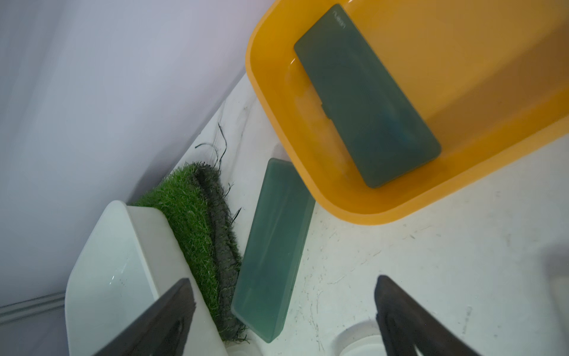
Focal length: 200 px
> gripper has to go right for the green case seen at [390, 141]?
Yes
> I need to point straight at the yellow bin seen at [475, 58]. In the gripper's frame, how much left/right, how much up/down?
Right: 0.177 meters, then up: 0.095 meters
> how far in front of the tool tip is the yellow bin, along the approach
0.147 meters
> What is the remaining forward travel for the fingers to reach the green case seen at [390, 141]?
0.118 meters
